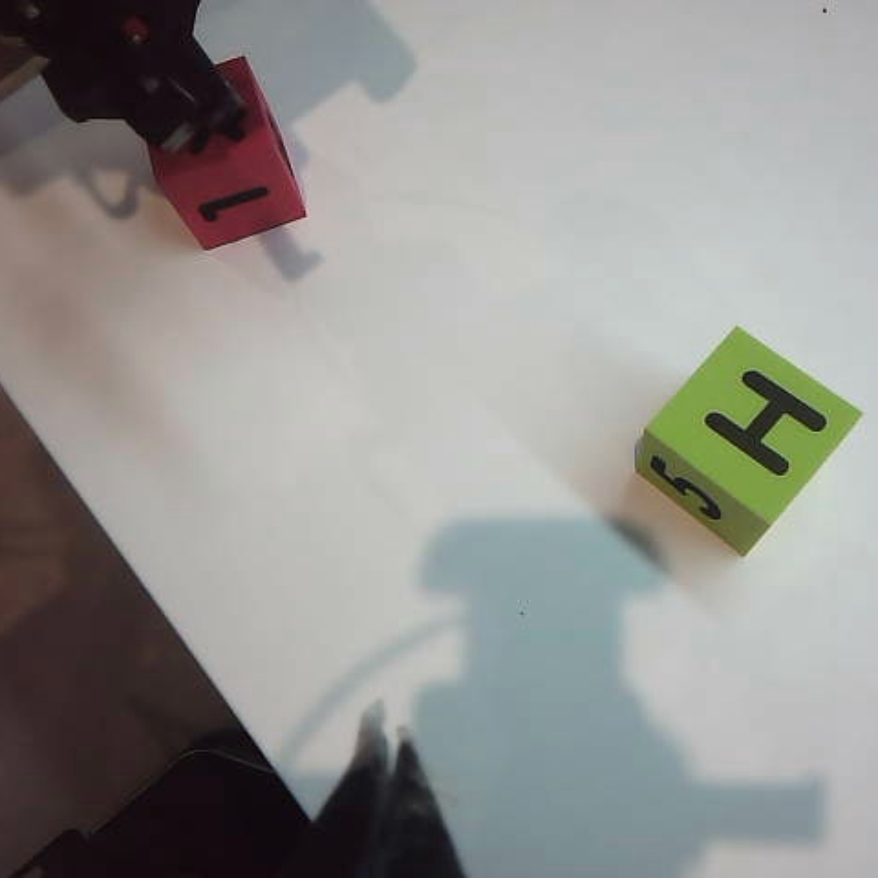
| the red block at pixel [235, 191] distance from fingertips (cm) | 31.3 |
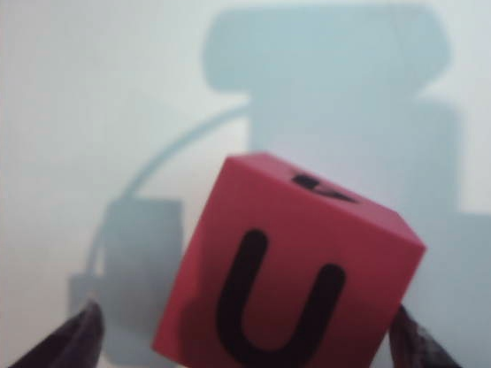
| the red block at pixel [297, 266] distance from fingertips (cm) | 1.8 |
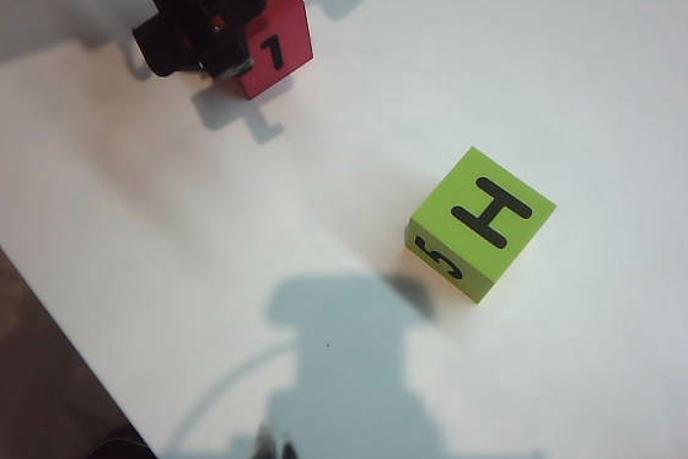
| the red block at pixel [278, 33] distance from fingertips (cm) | 27.6 |
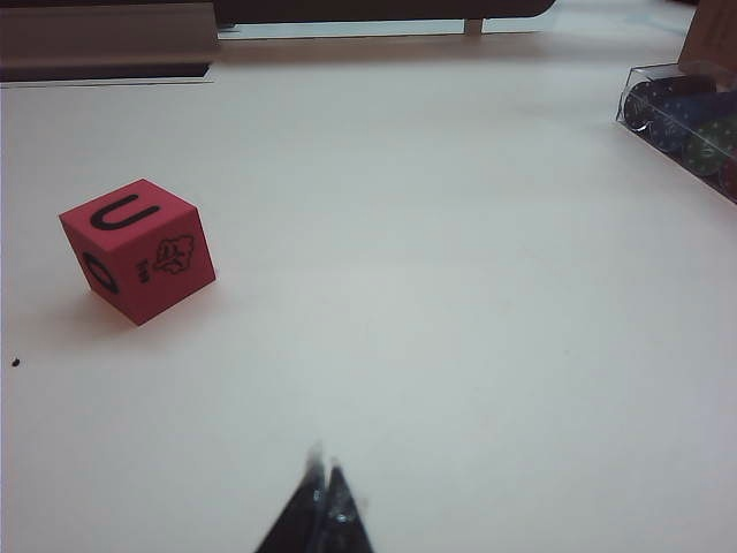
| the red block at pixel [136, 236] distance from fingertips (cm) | 20.3 |
